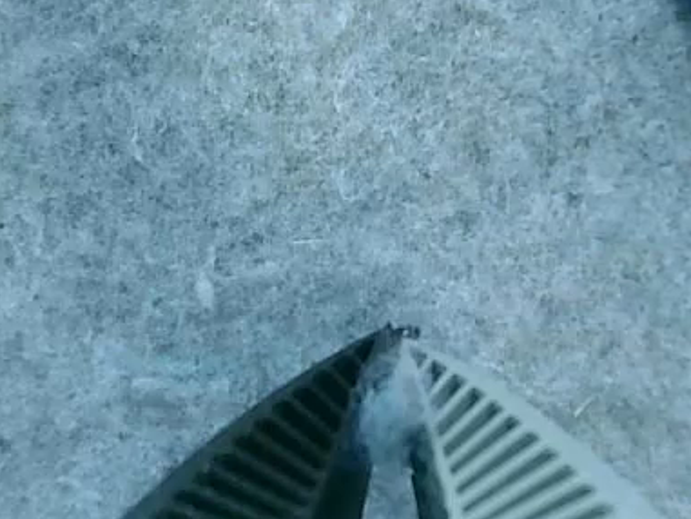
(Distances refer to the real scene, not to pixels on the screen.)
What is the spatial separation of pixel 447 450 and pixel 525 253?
0.040m

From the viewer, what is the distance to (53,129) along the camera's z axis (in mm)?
154

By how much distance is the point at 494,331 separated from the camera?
12.7 cm

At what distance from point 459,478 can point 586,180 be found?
0.173ft

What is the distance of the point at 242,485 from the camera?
0.095 metres

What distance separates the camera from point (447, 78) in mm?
131

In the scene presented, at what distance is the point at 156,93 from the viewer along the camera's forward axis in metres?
0.148

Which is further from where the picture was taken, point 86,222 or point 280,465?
point 86,222

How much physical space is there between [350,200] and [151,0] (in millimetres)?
53

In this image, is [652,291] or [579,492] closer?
[579,492]

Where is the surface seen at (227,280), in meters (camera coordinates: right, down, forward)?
(-0.020, 0.003, 0.142)

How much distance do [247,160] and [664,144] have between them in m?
0.068

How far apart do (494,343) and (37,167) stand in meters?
0.089

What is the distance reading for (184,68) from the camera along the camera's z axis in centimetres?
14.6

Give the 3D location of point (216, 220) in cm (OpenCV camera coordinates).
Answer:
(-2.2, -0.7, 14.3)

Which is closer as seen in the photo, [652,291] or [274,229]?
[652,291]

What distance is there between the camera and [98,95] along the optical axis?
0.152 metres

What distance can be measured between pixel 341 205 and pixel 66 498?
0.233ft

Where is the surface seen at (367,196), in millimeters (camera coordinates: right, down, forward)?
(4, -10, 134)

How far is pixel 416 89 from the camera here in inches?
5.21

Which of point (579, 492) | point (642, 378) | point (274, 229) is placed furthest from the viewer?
point (274, 229)

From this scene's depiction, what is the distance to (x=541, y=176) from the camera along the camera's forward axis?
0.125 metres

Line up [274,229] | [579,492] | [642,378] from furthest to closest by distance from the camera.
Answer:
[274,229] > [642,378] > [579,492]
